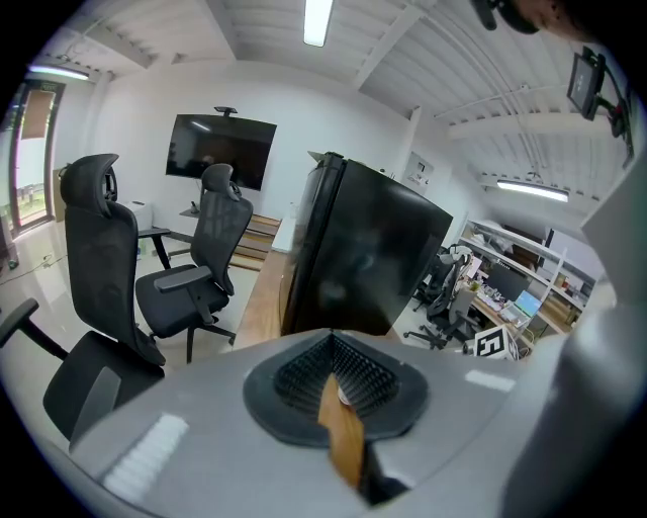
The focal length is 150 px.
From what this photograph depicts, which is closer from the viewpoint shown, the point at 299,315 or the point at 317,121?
the point at 299,315

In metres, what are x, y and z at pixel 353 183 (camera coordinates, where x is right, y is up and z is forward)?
(0.050, 0.136, 0.265)

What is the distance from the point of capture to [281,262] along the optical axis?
81.3 cm

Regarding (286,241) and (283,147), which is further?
(283,147)

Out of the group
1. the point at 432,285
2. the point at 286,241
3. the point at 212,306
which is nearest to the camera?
the point at 212,306

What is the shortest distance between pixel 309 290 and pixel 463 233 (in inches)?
137.67

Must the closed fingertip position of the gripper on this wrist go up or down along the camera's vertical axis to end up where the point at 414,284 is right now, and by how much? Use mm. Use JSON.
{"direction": "down", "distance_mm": 30}

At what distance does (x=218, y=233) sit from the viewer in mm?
755

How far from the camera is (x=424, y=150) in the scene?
63.68 inches

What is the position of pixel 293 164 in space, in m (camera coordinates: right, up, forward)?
(-0.388, 1.114, 1.647)

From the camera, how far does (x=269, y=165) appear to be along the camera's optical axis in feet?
5.274

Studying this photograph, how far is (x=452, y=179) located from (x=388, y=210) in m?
2.832

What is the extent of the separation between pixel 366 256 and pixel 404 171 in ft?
6.550

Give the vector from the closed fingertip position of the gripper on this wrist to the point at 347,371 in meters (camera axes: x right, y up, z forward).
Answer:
(0.006, -0.023, -0.022)

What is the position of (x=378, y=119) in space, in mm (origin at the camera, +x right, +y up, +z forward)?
(687, 1800, 1540)

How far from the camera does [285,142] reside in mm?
1521

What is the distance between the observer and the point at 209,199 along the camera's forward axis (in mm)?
793

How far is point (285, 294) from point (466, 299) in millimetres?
1588

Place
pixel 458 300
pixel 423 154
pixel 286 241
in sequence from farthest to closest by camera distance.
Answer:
pixel 423 154 > pixel 458 300 > pixel 286 241

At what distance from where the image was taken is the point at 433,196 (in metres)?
1.933

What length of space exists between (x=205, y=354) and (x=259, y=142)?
1835 mm

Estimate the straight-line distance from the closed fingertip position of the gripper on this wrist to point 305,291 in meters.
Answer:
0.247

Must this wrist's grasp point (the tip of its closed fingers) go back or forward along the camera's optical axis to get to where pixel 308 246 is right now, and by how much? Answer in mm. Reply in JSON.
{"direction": "forward", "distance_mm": 198}

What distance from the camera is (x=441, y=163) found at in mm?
1729

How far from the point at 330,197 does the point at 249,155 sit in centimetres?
151.5

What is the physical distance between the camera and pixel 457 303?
1169 millimetres

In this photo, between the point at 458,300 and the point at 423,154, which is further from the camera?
the point at 423,154
